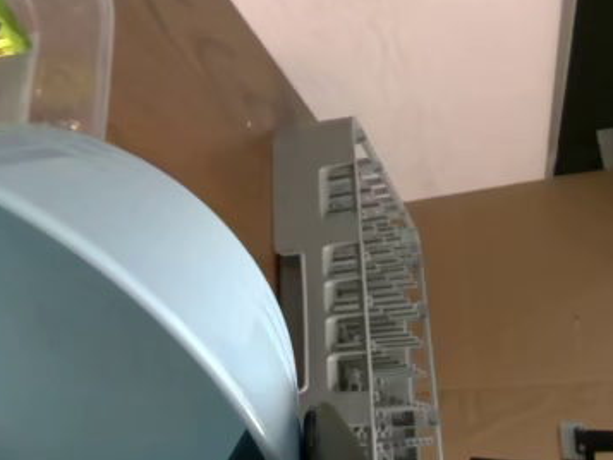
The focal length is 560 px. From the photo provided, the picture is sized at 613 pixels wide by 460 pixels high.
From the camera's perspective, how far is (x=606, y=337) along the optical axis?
1.039 meters

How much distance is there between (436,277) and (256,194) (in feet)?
2.213

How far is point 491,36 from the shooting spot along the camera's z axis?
74.1cm

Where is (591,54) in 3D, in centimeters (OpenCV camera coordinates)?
(40.6, -25.1, 79.8)

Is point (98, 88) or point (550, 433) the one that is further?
point (550, 433)

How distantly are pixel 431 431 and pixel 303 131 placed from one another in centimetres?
63.5

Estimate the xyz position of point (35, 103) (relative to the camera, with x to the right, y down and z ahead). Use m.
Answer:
(-0.111, -0.052, 0.225)

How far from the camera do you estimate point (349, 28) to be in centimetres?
70.1

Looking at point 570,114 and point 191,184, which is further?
point 570,114

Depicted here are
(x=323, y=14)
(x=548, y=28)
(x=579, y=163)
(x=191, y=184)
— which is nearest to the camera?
(x=191, y=184)

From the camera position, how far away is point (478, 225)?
3.898 feet

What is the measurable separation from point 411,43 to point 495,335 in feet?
2.085

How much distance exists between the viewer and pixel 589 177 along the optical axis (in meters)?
1.134

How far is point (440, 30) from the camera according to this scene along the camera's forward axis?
717mm

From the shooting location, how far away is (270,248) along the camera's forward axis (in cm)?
62.8

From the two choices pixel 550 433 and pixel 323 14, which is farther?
pixel 550 433

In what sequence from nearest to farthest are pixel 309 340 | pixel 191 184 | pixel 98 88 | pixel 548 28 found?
pixel 98 88
pixel 191 184
pixel 309 340
pixel 548 28

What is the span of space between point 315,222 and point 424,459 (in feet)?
1.877

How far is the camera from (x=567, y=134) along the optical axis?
1.007 metres

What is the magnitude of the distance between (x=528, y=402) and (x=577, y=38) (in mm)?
658

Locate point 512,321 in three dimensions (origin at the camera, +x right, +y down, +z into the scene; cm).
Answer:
(40.7, 18.2, 110.7)

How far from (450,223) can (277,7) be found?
700 millimetres

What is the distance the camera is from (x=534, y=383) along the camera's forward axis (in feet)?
3.477
